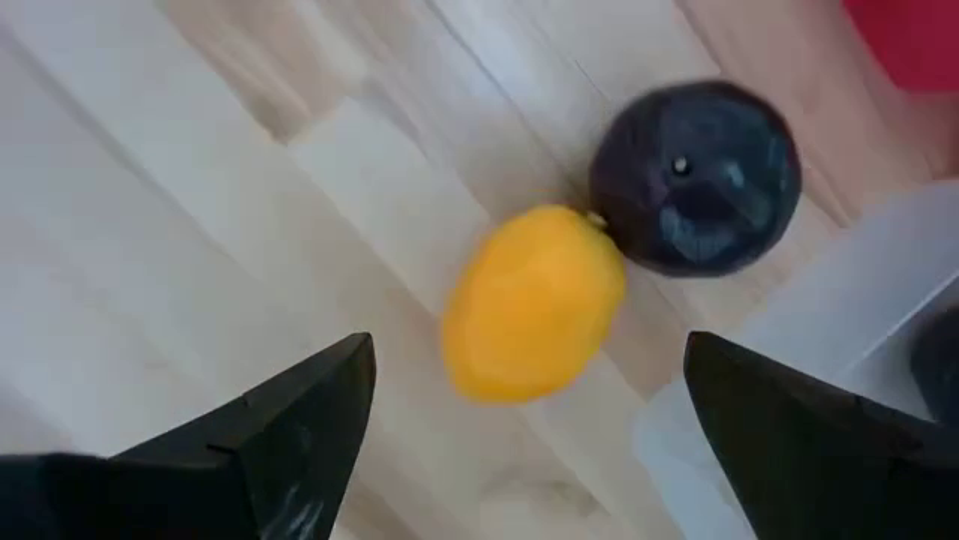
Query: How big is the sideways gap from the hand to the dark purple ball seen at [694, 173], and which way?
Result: 5.4 centimeters to the right
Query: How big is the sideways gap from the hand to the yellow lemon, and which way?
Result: 0.8 centimeters to the right
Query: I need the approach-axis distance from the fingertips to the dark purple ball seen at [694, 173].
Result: 5.5 centimeters
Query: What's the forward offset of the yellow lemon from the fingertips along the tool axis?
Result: 4.7 centimeters
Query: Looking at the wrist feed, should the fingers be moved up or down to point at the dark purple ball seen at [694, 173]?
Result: up
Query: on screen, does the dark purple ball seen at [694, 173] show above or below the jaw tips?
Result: above
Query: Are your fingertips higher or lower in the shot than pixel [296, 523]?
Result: higher
